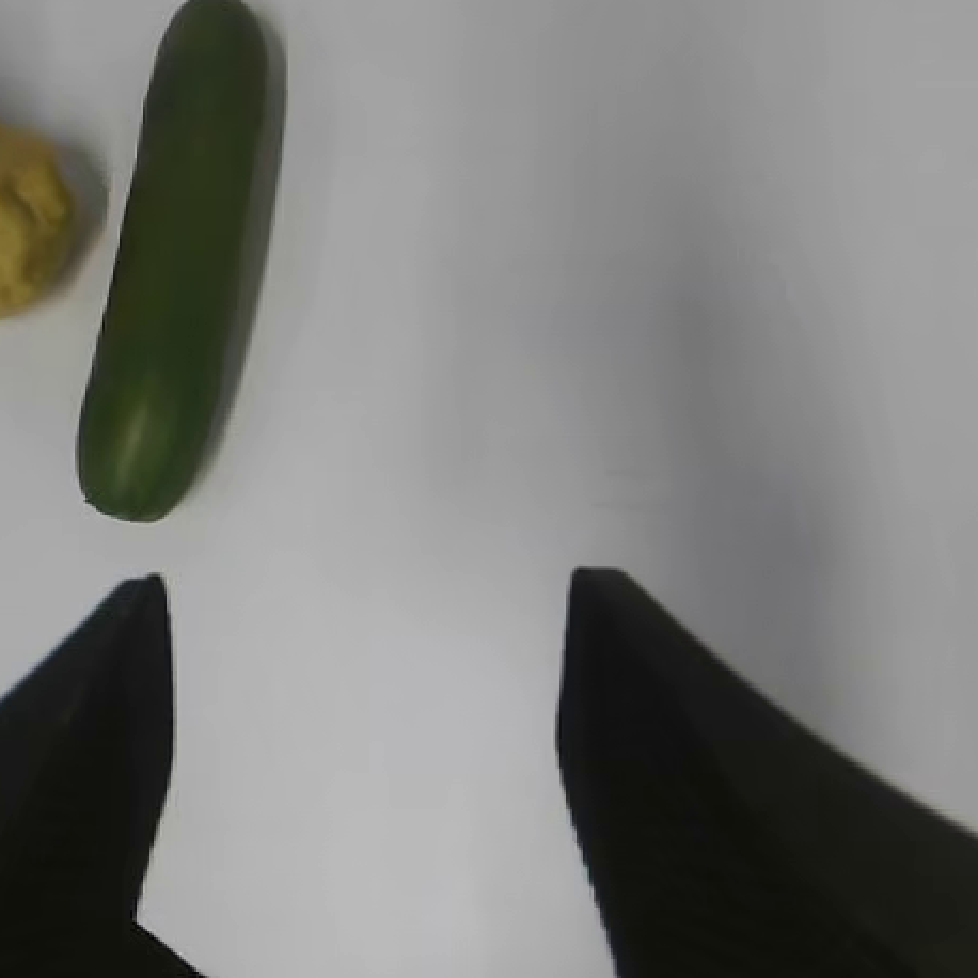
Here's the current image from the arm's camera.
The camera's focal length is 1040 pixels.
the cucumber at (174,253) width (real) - 0.040 m
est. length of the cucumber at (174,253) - 0.177 m
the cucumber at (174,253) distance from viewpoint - 0.327 m
